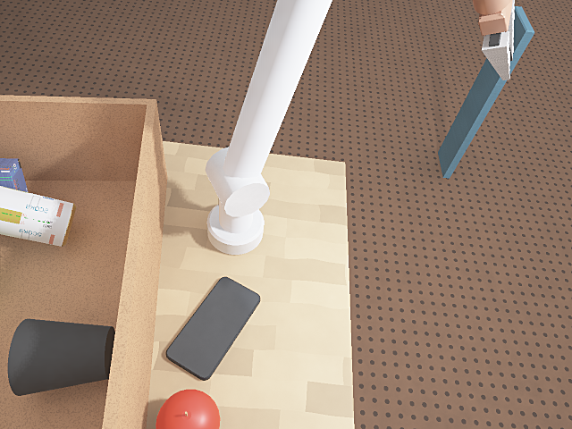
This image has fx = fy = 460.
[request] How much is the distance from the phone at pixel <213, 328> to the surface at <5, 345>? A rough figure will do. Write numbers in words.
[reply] Twenty-seven centimetres
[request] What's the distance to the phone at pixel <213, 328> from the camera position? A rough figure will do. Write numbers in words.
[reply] Sixty-four centimetres
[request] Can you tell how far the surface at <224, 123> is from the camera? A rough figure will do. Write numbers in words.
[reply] Two hundred ten centimetres
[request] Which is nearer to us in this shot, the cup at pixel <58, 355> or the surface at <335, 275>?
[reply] The cup at pixel <58, 355>
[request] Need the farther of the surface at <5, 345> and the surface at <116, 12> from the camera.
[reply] The surface at <116, 12>
